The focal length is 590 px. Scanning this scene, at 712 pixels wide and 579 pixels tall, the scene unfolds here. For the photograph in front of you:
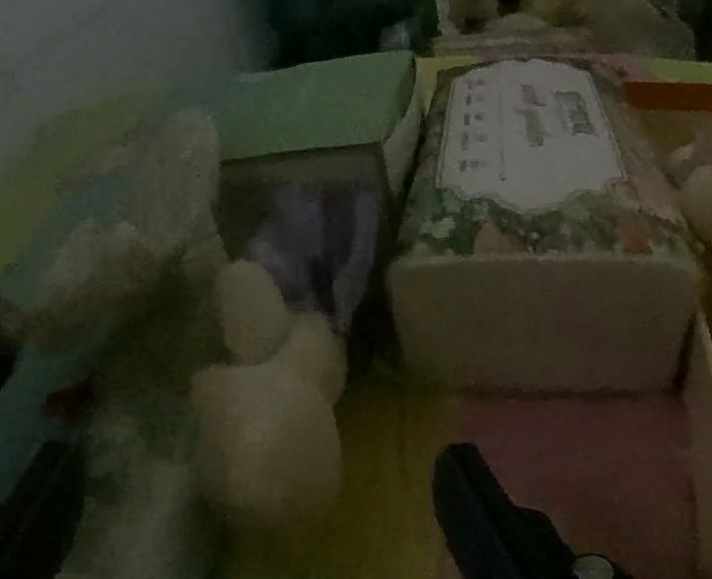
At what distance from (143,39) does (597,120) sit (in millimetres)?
605

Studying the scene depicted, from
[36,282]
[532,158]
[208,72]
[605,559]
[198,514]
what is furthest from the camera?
[208,72]

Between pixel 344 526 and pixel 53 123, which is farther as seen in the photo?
pixel 53 123

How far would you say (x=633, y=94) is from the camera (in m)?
0.257

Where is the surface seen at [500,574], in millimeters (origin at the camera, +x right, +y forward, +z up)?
(23, 79, -42)

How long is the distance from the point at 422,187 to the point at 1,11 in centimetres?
46.5

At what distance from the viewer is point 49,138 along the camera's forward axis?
0.465 m

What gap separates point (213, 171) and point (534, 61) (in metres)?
0.142

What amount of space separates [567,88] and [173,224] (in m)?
0.148

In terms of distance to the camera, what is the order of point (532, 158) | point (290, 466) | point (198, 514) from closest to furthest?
point (290, 466)
point (198, 514)
point (532, 158)

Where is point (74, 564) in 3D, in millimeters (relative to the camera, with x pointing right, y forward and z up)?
(-70, 126, -71)

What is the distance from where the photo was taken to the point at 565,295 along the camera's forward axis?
14.4 cm

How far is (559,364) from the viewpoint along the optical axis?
0.162 m

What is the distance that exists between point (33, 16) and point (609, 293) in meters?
0.547

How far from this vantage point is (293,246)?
6.05 inches

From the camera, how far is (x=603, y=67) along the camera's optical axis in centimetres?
22.4

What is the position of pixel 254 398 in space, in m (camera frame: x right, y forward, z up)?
(-0.021, 0.122, -0.023)

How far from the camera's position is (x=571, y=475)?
151 mm

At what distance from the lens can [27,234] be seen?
32.3 cm

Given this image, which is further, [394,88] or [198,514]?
[394,88]

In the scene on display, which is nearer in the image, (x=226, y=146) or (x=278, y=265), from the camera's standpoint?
(x=278, y=265)

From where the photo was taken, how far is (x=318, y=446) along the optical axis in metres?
0.125

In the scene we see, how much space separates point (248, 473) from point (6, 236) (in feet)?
0.977
